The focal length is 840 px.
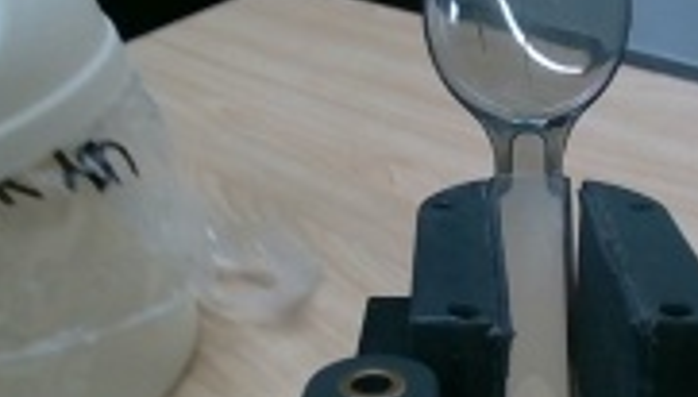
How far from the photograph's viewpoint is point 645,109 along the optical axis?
472 mm

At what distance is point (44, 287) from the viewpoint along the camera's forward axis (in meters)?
0.276

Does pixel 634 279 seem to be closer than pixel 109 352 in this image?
Yes

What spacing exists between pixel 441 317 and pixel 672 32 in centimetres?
168.3

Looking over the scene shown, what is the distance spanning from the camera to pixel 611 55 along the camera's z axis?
0.483ft

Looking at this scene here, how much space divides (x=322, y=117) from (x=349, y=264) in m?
0.149

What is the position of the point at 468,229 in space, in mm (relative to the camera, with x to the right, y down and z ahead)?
(14, 4, 95)

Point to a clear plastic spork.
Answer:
(530, 28)

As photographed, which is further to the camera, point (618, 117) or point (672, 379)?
point (618, 117)

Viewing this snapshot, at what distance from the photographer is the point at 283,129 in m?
0.516

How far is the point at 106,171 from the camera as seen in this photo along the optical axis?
280 mm

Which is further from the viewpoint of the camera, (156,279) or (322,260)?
(322,260)

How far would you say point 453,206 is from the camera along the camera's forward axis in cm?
10.6

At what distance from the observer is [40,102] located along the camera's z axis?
0.263m

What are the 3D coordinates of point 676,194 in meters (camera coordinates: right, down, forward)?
(0.163, -0.002, 0.398)

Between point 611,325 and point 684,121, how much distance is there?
41.0 centimetres

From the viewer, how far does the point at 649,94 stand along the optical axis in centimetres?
48.6

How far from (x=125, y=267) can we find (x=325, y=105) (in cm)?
26.8
